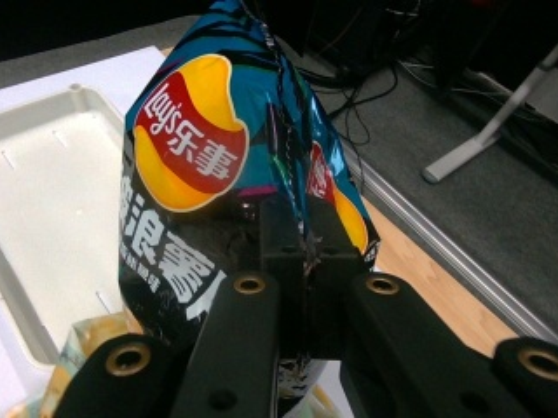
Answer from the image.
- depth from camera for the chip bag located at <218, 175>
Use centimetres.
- 11.8 cm
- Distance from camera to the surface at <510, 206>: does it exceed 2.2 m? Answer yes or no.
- no
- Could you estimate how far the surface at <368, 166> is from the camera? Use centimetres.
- 139.3 cm
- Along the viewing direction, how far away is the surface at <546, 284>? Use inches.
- 50.9 in
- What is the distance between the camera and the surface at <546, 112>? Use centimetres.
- 143.3 cm
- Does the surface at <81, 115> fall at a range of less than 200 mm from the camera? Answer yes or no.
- no
